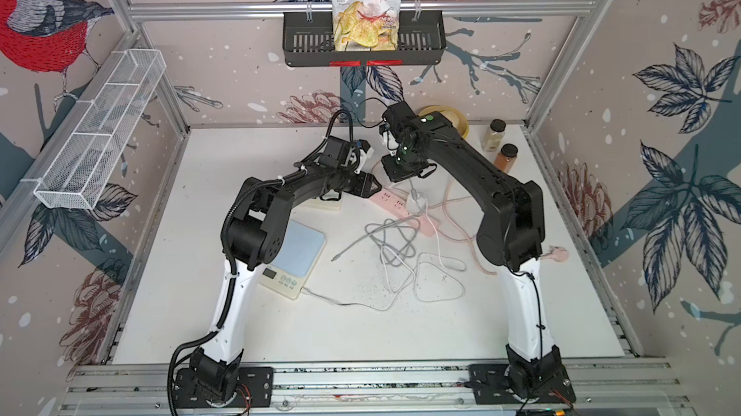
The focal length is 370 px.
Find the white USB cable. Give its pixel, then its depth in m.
(391, 308), 0.853 m
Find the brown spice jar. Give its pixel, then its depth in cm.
(505, 160), 103.5 cm
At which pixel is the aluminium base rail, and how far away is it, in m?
(635, 384), 0.760 m
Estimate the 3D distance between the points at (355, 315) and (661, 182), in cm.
72.3
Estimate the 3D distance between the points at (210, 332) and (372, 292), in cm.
38.3
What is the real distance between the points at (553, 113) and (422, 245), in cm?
65.0
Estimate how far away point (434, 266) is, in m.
0.908
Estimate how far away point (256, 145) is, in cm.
120.2
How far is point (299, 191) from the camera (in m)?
0.691
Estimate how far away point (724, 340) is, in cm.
66.5
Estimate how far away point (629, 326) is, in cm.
86.7
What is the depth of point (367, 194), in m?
0.954
